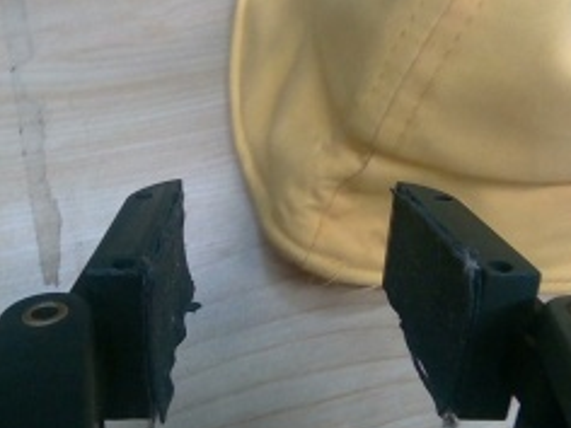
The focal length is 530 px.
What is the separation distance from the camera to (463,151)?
129mm

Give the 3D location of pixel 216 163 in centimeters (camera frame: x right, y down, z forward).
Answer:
(-2.5, -1.8, 18.3)

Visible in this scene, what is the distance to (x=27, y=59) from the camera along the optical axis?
200 millimetres

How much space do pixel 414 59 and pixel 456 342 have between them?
0.063 meters

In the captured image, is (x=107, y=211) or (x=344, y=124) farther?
(x=107, y=211)

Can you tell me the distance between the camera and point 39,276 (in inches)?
6.30

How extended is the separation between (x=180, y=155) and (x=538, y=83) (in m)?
0.114

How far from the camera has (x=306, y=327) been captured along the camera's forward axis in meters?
0.160

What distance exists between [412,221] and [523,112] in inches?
1.69

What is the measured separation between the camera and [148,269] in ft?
0.252

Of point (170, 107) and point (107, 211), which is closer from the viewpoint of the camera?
point (107, 211)

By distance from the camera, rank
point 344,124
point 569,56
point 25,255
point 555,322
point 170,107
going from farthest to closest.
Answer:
1. point 170,107
2. point 25,255
3. point 344,124
4. point 569,56
5. point 555,322

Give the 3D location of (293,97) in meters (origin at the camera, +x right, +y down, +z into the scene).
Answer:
(0.002, -0.035, 0.158)

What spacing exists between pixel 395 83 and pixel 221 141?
0.270 feet

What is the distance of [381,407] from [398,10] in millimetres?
105

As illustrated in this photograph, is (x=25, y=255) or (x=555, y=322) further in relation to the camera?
(x=25, y=255)

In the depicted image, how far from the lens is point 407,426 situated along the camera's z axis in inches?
5.88

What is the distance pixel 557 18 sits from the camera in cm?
10.8

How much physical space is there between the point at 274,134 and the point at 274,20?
58 mm

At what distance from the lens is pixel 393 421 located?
0.150 metres

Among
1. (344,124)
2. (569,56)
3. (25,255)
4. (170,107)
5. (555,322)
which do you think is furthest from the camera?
(170,107)

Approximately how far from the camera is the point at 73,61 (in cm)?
20.1

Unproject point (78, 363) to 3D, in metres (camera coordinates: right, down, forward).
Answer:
(-0.025, 0.018, 0.061)
